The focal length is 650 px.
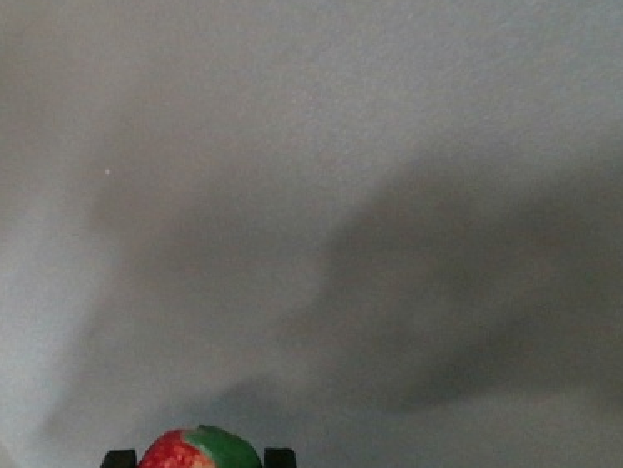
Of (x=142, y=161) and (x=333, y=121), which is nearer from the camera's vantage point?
(x=333, y=121)

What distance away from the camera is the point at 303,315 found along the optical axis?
7.33 inches

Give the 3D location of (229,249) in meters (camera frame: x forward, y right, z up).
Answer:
(0.187, -0.024, -0.005)

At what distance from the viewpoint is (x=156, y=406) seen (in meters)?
0.217

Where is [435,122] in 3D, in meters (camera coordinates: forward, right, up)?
(0.157, 0.029, 0.026)

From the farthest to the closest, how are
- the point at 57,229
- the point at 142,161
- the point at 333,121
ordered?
the point at 57,229
the point at 142,161
the point at 333,121

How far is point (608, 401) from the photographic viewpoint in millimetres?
163

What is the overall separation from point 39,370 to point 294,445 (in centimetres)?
10.3

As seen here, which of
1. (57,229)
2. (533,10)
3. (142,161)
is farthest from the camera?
(57,229)

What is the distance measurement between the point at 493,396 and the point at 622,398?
0.029 meters

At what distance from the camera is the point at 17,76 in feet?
0.632

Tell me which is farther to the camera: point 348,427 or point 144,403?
point 144,403

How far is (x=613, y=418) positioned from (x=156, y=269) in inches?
5.16

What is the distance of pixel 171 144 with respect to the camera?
18.2 centimetres

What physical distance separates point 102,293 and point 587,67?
0.505 feet

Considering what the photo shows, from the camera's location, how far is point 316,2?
0.156 meters

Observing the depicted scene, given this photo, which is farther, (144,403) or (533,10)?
(144,403)

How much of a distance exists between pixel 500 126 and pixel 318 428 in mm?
103

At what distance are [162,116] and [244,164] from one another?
0.091 feet

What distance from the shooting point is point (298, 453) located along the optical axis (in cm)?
20.1

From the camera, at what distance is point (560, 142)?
14.9cm

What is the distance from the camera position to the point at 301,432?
199mm

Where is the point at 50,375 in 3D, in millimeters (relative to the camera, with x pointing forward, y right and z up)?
(232, -97, -53)
